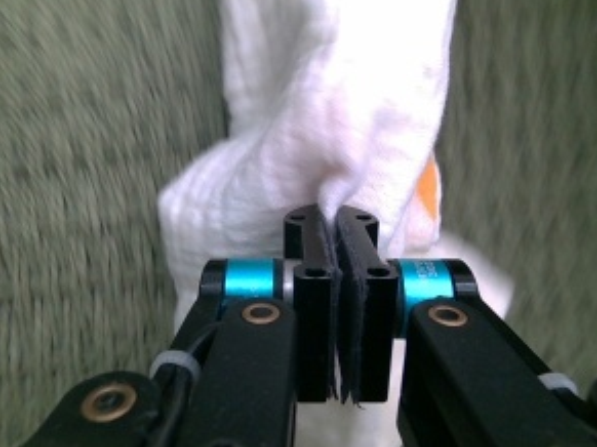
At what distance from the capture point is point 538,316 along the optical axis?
0.15m

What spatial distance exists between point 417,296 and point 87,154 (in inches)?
4.80

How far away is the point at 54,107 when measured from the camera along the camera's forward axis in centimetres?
15.1

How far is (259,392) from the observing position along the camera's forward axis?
56mm

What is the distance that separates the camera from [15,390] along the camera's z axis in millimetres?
142

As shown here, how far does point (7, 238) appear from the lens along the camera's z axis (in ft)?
0.48

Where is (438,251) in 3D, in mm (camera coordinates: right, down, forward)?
(48, 9, 155)

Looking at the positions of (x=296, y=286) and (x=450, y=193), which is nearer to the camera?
(x=296, y=286)

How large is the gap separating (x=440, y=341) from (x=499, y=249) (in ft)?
0.34

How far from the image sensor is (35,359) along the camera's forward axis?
143 mm

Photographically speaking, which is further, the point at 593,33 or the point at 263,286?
the point at 593,33

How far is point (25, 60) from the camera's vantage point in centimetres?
15.1

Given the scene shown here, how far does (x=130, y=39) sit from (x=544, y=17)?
0.491 ft

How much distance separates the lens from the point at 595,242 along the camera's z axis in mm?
158

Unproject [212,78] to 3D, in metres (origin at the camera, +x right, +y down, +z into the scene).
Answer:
(-0.030, -0.051, 0.155)

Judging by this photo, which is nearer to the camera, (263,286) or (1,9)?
(263,286)

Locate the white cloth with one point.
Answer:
(331, 99)
